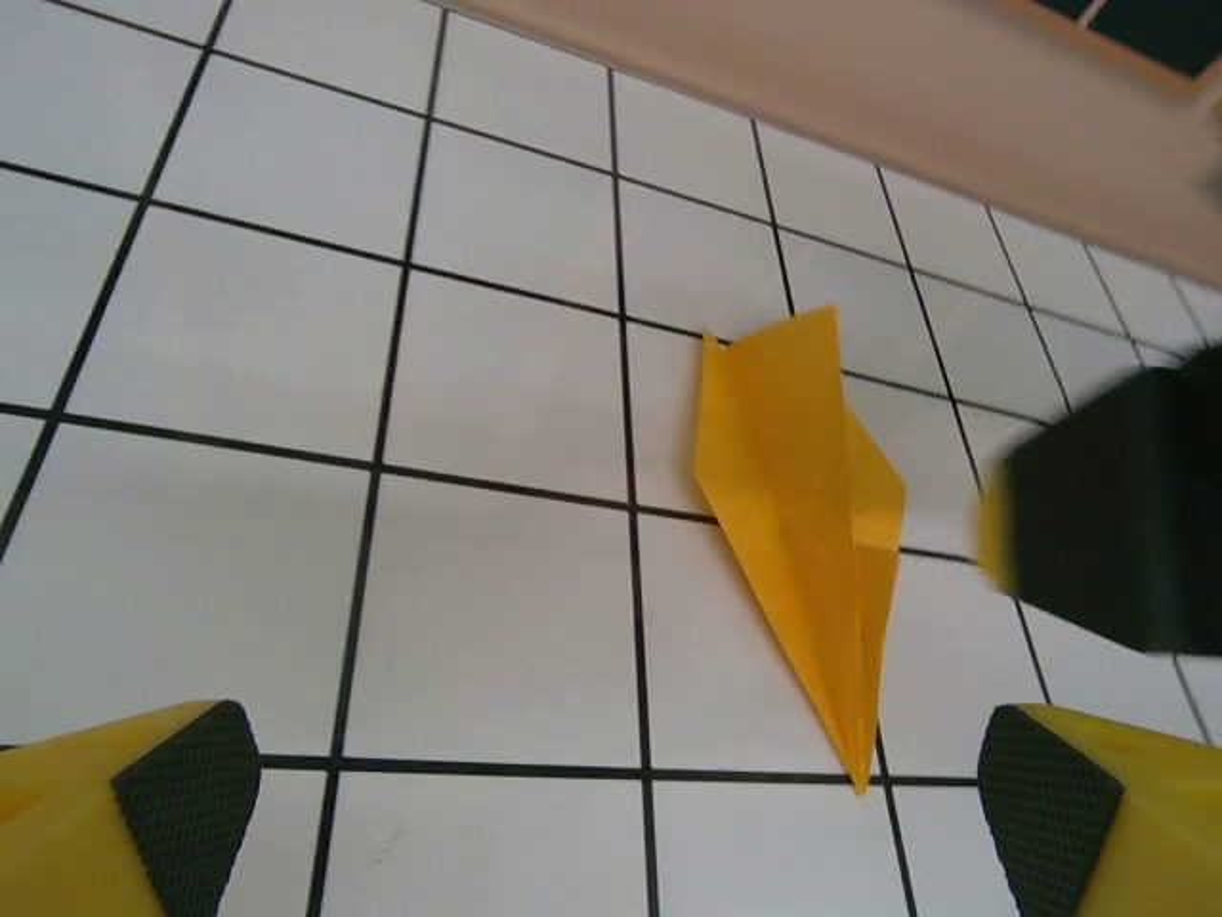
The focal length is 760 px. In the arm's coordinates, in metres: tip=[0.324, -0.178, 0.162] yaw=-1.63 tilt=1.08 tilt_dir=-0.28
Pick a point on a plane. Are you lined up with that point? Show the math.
Plane: pixel (800, 497)
Where the gripper would land if lowered straight down: (406, 857)
Offset right in the picture ≈ 0.138 m
Offset up in the picture ≈ 0.138 m
Picture right, in the arm's axes = (cos(yaw), sin(yaw)) = (cos(-1.63), sin(-1.63)) = (-0.059, -0.998)
Picture up, in the arm's axes = (-sin(yaw), cos(yaw)) = (0.998, -0.059)
Move = offset right * picture right + offset up * picture up = 0.138 * (-0.059, -0.998) + 0.138 * (0.998, -0.059) = (0.130, -0.146) m
Target = tip + move = (0.324, -0.178) + (0.130, -0.146) = (0.454, -0.324) m
Length of the move = sqrt(0.130^2 + (-0.146)^2) = 0.195 m
Lined up (within 0.02 m)? 0.195 >= 0.02, so no
